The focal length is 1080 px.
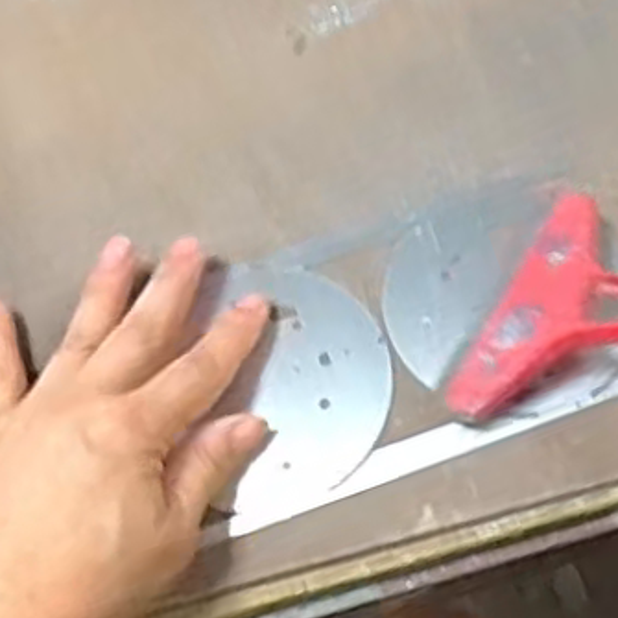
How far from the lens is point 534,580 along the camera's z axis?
2.840ft

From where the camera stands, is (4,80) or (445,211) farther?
(4,80)

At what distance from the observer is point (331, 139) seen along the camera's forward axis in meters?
0.449

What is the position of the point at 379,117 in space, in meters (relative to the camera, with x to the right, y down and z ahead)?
(0.030, -0.081, 0.453)

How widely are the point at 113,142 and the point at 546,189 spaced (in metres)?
0.182

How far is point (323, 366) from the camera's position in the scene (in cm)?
40.0

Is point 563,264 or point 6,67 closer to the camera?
point 563,264

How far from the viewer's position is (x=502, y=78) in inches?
17.91

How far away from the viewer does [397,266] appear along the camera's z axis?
417 mm

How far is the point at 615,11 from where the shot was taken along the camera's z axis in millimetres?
465

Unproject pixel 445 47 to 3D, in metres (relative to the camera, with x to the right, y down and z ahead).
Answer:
(0.060, -0.115, 0.468)

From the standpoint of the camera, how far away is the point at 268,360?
401 millimetres

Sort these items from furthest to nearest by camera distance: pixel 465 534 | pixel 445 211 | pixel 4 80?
1. pixel 4 80
2. pixel 445 211
3. pixel 465 534

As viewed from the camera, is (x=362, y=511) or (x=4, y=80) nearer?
(x=362, y=511)

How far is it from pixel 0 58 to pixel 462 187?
21.7cm

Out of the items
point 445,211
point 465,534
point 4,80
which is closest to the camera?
point 465,534

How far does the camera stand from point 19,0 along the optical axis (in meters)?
0.510

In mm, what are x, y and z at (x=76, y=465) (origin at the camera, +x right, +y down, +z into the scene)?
(-69, 47, 335)

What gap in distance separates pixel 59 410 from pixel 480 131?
0.674 ft

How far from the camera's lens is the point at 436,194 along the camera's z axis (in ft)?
1.414

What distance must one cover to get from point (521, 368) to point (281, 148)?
0.482 ft

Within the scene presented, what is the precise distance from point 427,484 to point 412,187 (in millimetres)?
126

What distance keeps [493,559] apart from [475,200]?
0.142 m
